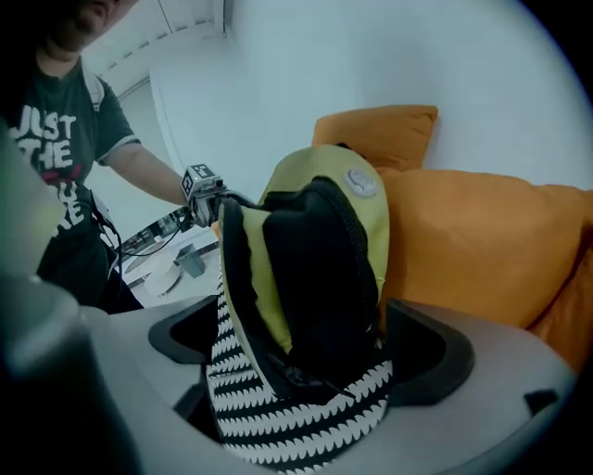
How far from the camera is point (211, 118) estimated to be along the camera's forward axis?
933 millimetres

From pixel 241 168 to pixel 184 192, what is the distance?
1119 millimetres

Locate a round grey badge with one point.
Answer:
(358, 184)

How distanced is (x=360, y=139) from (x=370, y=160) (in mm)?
56

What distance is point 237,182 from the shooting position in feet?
4.377

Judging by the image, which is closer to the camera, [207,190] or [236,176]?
[207,190]

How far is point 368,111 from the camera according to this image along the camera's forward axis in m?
0.240

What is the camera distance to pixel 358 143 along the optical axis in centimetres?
26.9

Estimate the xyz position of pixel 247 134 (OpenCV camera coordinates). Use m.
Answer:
(-0.435, -0.874, 1.034)

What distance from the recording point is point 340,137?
30.1 centimetres

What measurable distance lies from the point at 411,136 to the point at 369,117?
109 millimetres

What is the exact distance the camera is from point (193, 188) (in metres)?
0.276

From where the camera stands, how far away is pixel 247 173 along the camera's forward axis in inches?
49.85

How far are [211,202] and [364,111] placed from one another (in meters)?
0.425

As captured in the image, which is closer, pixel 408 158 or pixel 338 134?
pixel 408 158

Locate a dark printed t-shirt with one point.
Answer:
(56,120)

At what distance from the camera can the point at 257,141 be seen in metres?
1.016

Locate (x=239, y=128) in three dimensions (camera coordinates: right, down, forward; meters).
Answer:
(-0.501, -0.919, 0.985)
